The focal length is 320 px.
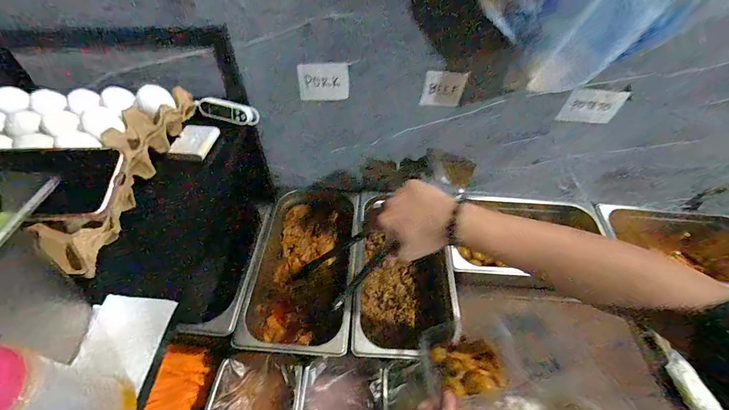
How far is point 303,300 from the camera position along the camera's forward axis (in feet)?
1.940

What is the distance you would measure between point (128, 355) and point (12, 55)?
0.495 m

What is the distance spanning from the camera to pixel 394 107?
0.537 meters

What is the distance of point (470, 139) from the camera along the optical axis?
58.8cm

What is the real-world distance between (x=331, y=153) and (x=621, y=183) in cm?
57.6

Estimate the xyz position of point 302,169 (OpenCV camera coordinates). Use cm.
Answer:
(-12.3, -7.0, 63.0)

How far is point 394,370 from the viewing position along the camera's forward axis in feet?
1.687

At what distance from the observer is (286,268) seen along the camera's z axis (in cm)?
64.1

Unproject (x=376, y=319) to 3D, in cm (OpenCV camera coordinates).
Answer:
(2.3, 22.2, 61.7)

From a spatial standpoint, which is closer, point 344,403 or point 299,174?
point 344,403

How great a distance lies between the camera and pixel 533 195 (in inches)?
26.33

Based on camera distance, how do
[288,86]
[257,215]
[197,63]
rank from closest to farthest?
1. [197,63]
2. [288,86]
3. [257,215]

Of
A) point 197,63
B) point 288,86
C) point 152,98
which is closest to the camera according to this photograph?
point 152,98

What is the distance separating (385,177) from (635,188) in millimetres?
482

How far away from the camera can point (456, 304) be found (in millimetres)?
525

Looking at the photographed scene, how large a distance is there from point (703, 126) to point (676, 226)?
16.03 inches

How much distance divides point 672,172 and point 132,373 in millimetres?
755

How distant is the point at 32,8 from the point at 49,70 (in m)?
0.082

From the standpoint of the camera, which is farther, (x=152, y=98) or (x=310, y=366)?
(x=310, y=366)

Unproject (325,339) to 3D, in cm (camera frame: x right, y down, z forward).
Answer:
(-6.8, 23.6, 55.9)

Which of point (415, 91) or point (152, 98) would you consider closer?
point (152, 98)

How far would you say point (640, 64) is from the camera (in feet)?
1.399

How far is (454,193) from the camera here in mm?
662
